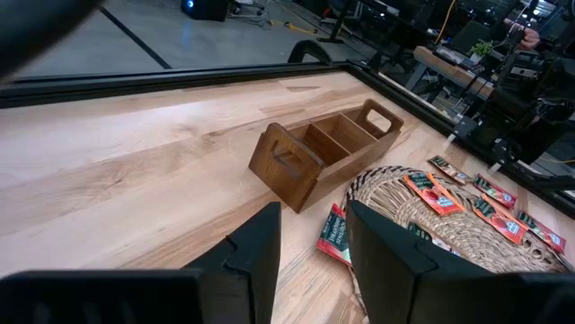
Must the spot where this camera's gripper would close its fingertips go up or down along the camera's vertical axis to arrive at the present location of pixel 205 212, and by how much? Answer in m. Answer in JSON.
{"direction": "down", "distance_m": 0.023}

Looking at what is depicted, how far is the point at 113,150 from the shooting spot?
26.7 cm

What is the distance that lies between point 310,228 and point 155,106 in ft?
0.748

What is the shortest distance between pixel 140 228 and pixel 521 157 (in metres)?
0.743

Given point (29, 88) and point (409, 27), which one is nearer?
point (29, 88)

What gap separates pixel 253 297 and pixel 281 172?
0.763ft

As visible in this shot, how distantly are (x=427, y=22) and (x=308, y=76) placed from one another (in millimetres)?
2953

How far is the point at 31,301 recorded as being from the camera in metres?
0.035

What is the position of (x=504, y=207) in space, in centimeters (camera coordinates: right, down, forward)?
(36.7, 7.4, 49.1)

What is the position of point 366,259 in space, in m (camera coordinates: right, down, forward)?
(0.022, 0.028, 0.085)

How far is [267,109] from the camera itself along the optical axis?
444 millimetres

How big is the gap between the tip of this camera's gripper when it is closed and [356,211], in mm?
19

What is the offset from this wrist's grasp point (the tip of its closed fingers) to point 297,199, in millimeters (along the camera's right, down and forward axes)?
(-2, 16, 180)

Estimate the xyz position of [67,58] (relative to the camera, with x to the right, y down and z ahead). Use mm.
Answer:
(-1333, -632, 1734)

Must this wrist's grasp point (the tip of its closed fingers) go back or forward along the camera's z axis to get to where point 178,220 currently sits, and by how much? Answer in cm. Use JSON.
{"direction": "forward", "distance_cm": 12.8}

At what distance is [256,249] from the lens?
6.9cm

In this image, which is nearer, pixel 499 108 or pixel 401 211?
pixel 401 211

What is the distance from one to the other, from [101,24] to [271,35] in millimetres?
2016

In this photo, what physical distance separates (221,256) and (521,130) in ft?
2.324

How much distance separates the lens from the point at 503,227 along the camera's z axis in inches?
16.54

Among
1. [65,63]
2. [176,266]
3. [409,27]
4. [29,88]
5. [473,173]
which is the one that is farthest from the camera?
[409,27]

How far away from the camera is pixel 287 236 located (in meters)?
0.269

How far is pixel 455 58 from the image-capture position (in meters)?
1.563

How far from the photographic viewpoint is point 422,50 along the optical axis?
5.119 feet

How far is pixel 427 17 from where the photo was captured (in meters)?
2.894

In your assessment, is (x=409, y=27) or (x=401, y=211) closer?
(x=401, y=211)

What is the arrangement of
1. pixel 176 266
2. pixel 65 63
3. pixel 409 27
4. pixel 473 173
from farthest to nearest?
pixel 409 27
pixel 65 63
pixel 473 173
pixel 176 266
